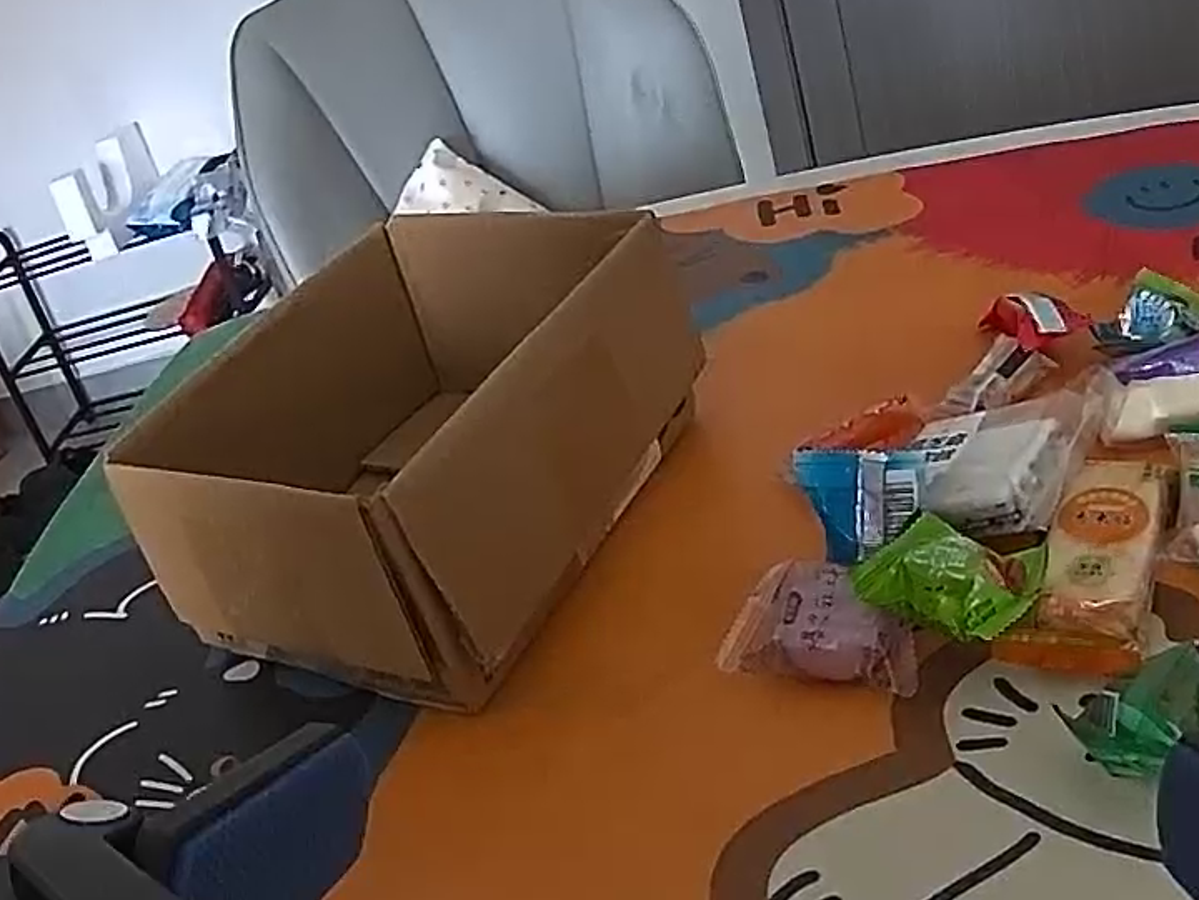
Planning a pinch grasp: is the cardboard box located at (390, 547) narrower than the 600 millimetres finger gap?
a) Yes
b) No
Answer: a
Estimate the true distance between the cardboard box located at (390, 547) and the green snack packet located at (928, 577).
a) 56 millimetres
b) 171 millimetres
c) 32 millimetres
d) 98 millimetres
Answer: b
